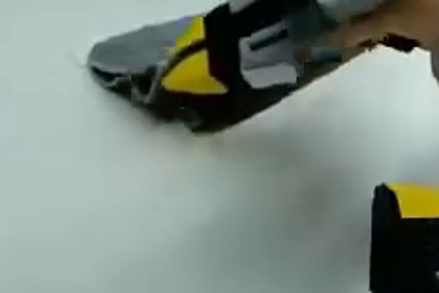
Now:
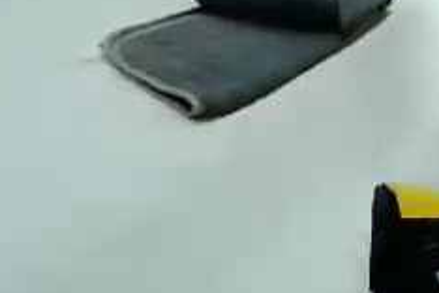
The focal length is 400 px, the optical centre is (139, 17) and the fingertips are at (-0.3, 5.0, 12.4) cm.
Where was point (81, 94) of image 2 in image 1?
[79, 100]
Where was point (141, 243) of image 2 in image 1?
[140, 248]
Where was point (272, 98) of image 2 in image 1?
[271, 112]
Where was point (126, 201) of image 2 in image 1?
[126, 207]
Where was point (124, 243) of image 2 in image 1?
[124, 247]
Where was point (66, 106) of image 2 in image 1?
[66, 111]
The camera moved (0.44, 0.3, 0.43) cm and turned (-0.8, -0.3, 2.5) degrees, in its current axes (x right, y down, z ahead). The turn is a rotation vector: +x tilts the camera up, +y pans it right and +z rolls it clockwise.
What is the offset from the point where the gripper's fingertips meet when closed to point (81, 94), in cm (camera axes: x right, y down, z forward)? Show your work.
In image 1: (79, 100)
Lens distortion: small
With the camera's turn undone = (79, 100) rotated by (0.8, 0.3, -2.5) degrees = (85, 97)
Parallax in x = 85 - 81 = 4 px, too small to triangulate
Depth by eye ≈ 32.1 cm
Right of the camera ≈ -4.7 cm
Down from the camera ≈ 6.4 cm
Offset = (right, down, depth) - fingertips = (-4.7, 6.4, 32.1) - (-0.3, 5.0, 12.4) = (-4.4, 1.4, 19.7) cm
Between the fingers? no
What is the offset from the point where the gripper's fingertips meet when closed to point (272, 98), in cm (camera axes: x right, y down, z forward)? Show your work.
In image 1: (271, 112)
Lens distortion: too large to triangulate
Depth by eye ≈ 29.1 cm
Right of the camera ≈ 10.3 cm
Down from the camera ≈ 6.3 cm
Offset = (right, down, depth) - fingertips = (10.3, 6.3, 29.1) - (-0.3, 5.0, 12.4) = (10.6, 1.3, 16.7) cm
Between the fingers? no
